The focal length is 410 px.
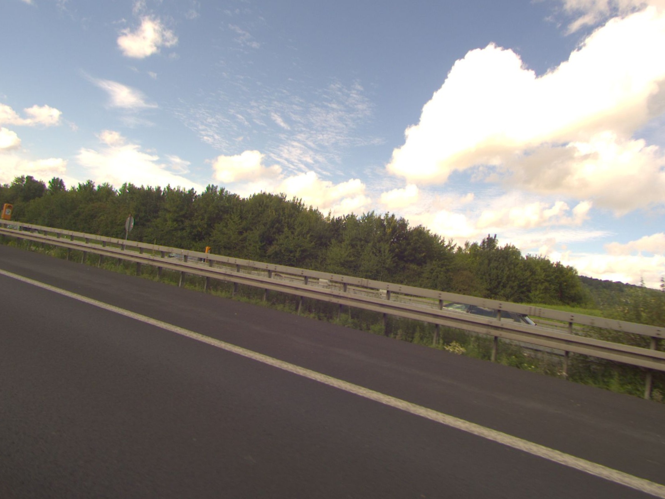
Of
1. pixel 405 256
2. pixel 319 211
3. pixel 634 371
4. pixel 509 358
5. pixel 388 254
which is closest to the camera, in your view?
pixel 634 371

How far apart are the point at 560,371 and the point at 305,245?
53029mm

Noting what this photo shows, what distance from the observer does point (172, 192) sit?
71.5m

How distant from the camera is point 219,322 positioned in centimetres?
794

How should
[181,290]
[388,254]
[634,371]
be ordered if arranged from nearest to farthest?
[634,371] → [181,290] → [388,254]

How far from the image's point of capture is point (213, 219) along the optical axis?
68.3 m

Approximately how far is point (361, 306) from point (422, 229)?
50.8 metres

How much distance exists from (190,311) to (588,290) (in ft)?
254

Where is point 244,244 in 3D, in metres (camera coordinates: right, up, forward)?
(-13.31, 0.74, 63.14)

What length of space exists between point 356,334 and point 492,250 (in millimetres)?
55624

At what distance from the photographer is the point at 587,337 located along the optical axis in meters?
7.30

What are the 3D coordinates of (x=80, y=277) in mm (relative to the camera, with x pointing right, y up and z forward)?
(-7146, -792, 11974)

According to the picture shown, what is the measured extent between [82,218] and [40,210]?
1192cm

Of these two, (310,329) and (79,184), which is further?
(79,184)

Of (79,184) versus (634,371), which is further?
(79,184)

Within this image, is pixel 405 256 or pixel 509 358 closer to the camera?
pixel 509 358

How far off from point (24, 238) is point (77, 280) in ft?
50.1

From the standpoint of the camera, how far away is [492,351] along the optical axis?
28.3ft

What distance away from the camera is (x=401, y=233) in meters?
57.7

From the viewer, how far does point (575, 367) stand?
803 centimetres

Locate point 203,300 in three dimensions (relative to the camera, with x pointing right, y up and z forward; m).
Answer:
(-3.31, -1.26, 10.73)

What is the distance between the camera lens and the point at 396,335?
994 centimetres

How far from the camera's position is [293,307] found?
1166 cm
